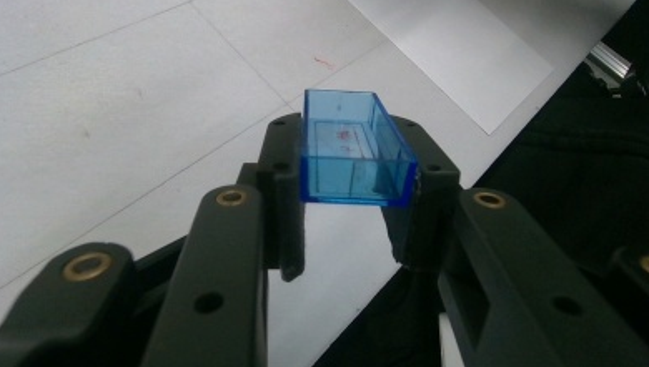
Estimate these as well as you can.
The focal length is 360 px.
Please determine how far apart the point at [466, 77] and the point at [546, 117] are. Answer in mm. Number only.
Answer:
78
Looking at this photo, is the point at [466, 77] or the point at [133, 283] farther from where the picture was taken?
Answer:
point at [466, 77]
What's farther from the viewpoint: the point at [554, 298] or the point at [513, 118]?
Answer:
point at [513, 118]
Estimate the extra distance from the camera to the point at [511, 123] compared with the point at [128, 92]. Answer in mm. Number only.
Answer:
66
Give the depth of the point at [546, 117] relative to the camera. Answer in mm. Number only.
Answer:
281
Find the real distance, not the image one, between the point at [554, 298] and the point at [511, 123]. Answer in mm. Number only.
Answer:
224
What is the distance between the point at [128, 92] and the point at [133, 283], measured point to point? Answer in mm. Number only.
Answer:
153
